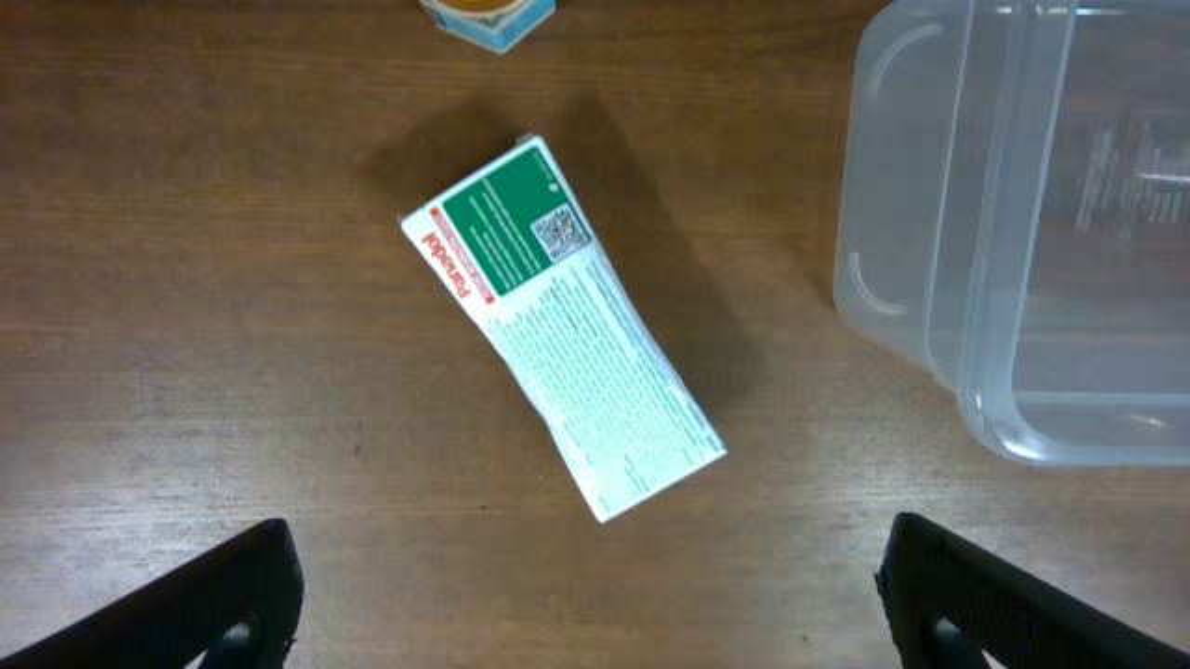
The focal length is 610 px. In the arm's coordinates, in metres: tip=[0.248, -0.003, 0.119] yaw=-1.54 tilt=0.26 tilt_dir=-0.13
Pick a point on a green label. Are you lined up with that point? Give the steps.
Green label: pixel (514, 216)
Spot straight below the gripper: (580, 378)
Offset right in the picture: about -0.020 m
Offset up in the picture: about 0.052 m
Picture right, in the arm's axes = (cos(yaw), sin(yaw)) = (cos(-1.54), sin(-1.54)) = (0.031, -1.000)
Picture up, in the arm's axes = (-sin(yaw), cos(yaw)) = (1.000, 0.031)
Move = offset right * picture right + offset up * picture up = -0.020 * (0.031, -1.000) + 0.052 * (1.000, 0.031) = (0.051, 0.022) m
New position = tip + move = (0.248, -0.003) + (0.051, 0.022) = (0.299, 0.019) m
Distance to move = sqrt(0.051^2 + 0.022^2) = 0.056 m
Lined up (within 0.02 m)? 0.056 >= 0.02, so no
